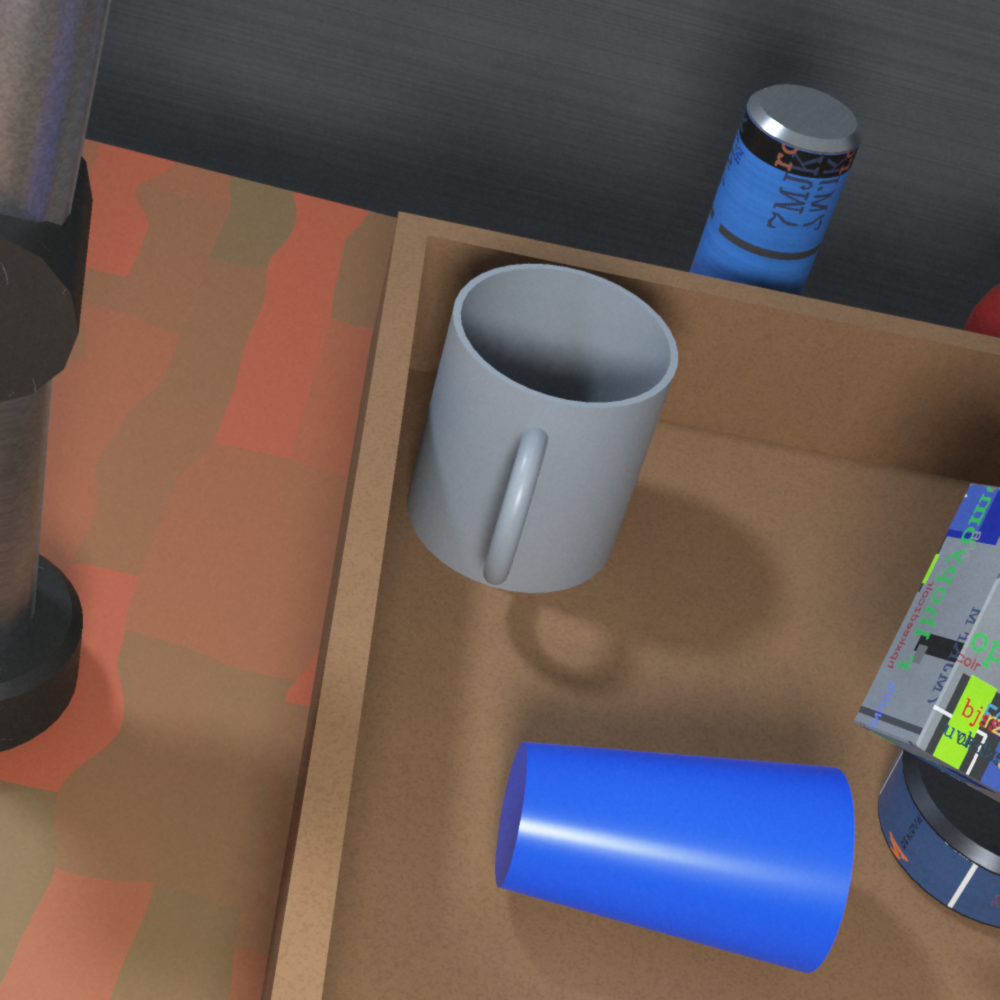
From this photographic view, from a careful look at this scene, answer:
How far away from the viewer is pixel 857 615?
2.600 feet

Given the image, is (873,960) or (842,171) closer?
(873,960)

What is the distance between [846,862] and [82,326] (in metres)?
0.417

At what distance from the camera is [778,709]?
29.18 inches

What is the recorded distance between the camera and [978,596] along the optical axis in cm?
59.6

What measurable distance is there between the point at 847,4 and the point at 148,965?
783 millimetres

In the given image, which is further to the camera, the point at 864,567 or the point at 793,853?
the point at 864,567

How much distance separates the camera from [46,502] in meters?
0.743

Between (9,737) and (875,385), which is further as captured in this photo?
(875,385)

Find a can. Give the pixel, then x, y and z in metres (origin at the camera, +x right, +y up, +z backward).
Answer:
(779, 189), at (0.123, 0.137, -0.832)

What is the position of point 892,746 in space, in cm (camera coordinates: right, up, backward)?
(15.4, -9.7, -74.0)

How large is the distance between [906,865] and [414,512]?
0.782 feet

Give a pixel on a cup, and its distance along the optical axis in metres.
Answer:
(684, 845), 0.605 metres

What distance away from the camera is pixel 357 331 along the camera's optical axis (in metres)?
0.868

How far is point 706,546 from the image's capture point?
80.5 centimetres

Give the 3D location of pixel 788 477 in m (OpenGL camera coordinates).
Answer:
(0.130, 0.010, -0.852)

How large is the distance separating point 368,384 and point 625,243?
0.560m

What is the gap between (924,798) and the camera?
0.676 m

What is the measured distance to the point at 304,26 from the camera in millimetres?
1205
